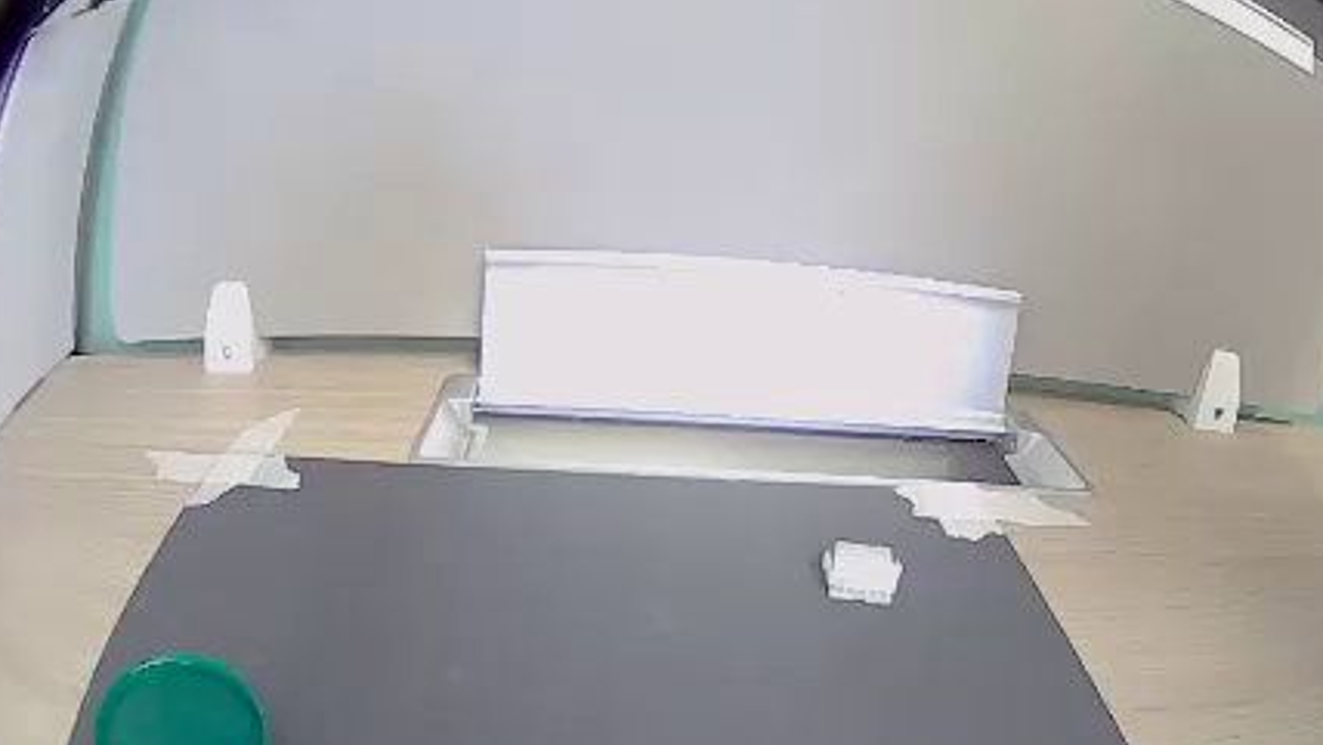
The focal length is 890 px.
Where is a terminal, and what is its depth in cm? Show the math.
Position in the image: (860, 573)
Edge pixels: (823, 573), (901, 573)
Span in the image = 901 - 823 = 78 px
Real span ~ 3.1 cm
Distance = focal length * real span / span in the image = 890 * 3.1 / 78 = 35.4 cm
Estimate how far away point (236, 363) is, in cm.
45.3
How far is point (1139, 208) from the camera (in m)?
0.498
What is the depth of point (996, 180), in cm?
48.1
